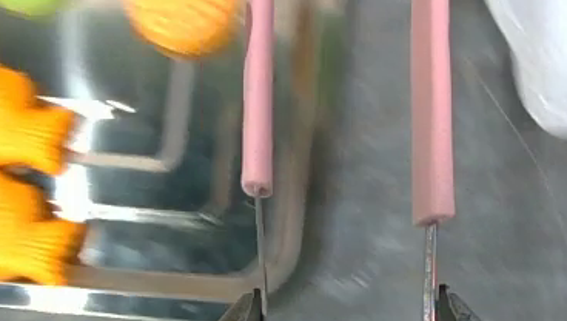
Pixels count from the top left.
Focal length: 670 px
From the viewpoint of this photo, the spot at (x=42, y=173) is 293 millimeters away.
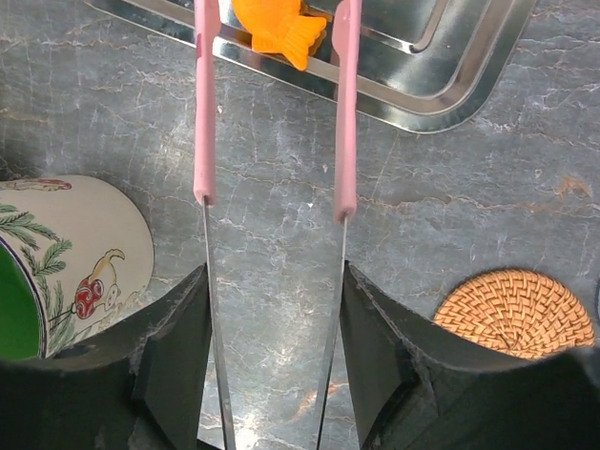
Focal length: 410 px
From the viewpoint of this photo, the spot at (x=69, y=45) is 246 millimeters away.
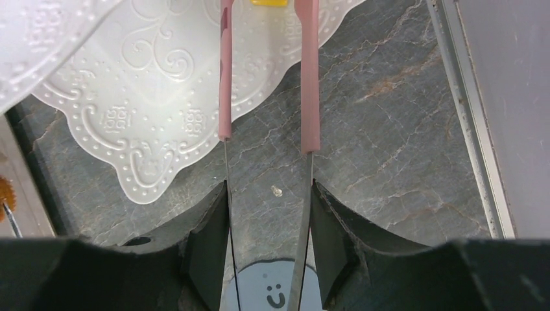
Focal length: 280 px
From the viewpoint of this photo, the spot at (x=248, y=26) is 209 millimeters away.
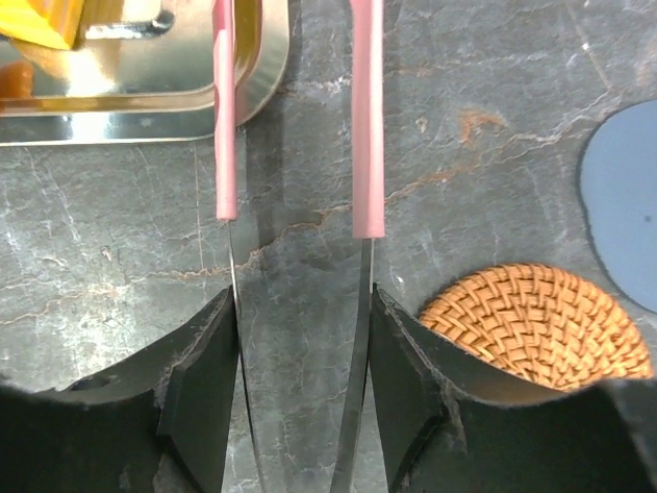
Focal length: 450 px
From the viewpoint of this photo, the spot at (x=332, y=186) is 165 millimeters away.
